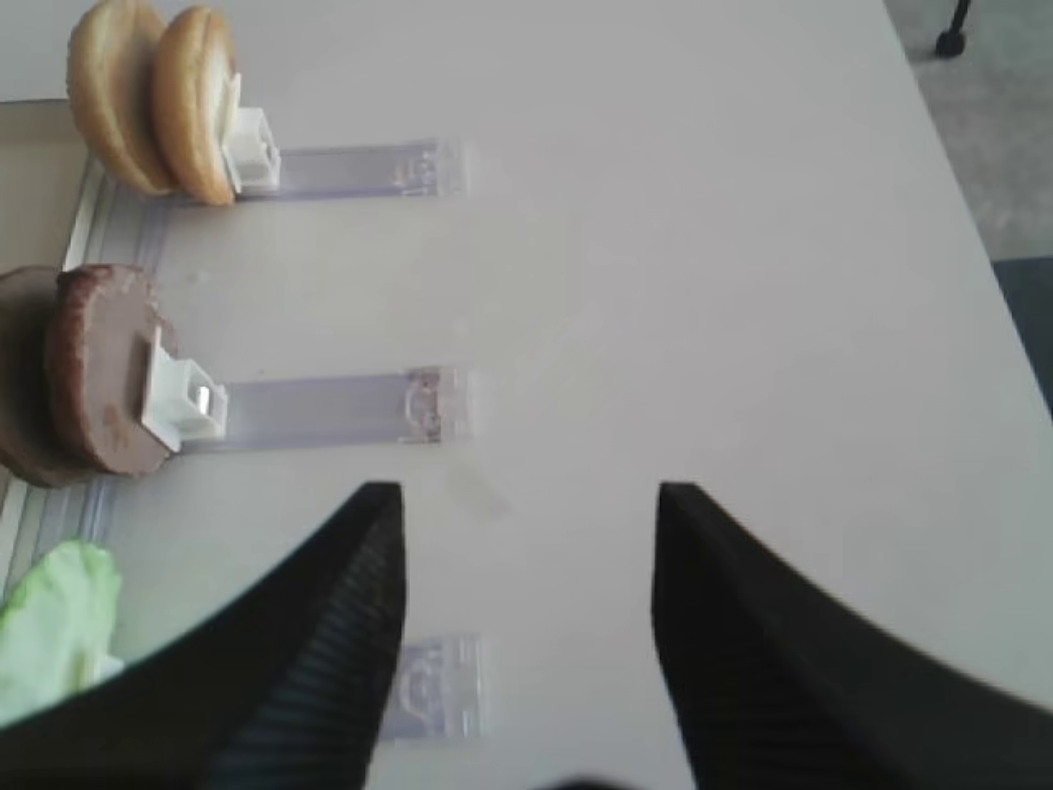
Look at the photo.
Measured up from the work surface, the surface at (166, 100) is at 83 mm.
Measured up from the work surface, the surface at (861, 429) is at 0 mm.
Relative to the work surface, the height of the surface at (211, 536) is 0 mm.
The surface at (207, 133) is 66 mm above the work surface.
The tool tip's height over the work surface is 232 mm.
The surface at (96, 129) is 78 mm above the work surface.
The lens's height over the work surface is 352 mm.
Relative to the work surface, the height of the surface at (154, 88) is 82 mm.
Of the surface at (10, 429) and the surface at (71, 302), the surface at (71, 302) is higher.
